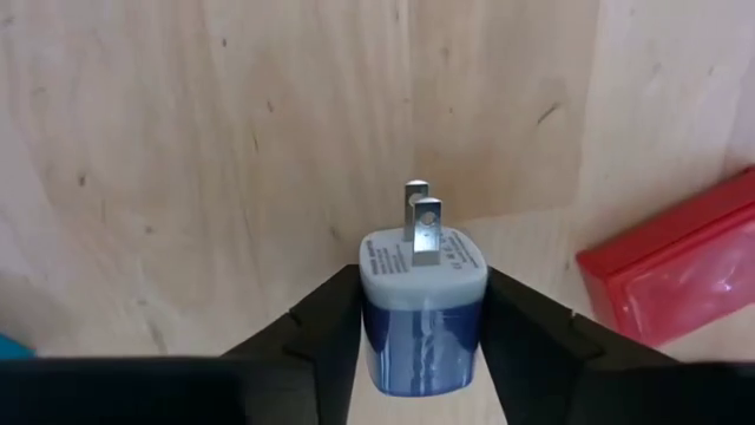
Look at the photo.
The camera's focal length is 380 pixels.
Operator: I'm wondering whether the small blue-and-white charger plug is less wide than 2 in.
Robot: yes
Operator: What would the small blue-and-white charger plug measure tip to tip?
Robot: 2.1 in
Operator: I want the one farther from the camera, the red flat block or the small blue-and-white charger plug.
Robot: the red flat block
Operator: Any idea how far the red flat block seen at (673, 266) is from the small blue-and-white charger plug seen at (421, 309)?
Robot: 3.0 in
